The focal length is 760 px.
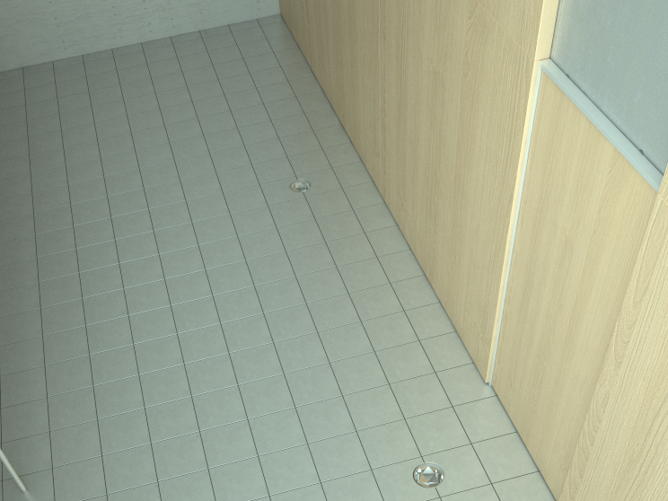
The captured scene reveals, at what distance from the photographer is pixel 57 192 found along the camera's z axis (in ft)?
23.4

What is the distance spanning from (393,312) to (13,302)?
293 cm

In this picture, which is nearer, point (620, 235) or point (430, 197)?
point (620, 235)

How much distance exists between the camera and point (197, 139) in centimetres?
767

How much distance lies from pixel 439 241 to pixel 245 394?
5.49 ft

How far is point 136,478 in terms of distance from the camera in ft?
14.9

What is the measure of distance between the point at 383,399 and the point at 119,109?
4.64 meters

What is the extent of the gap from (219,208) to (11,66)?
371 cm

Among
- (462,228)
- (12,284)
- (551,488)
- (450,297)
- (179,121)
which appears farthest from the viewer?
(179,121)

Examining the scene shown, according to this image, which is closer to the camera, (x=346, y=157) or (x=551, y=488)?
(x=551, y=488)

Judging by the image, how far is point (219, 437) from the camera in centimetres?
478

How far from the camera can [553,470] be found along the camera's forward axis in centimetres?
422

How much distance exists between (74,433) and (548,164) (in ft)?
10.7

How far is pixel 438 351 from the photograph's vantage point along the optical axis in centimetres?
529

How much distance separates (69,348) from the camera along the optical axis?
554 cm

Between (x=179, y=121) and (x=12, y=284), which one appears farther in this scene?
(x=179, y=121)

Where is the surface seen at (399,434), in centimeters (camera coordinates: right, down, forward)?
(42, 111, 472)

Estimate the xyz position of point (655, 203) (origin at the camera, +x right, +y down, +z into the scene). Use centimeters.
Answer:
(116, -15, 299)

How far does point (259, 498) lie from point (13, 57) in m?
6.45

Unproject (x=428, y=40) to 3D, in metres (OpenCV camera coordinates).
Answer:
(0.55, -1.16, 5.08)

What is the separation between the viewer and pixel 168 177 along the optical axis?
721 cm

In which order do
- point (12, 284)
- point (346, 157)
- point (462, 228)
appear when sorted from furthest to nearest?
point (346, 157), point (12, 284), point (462, 228)

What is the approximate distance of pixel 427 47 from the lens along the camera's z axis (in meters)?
5.11
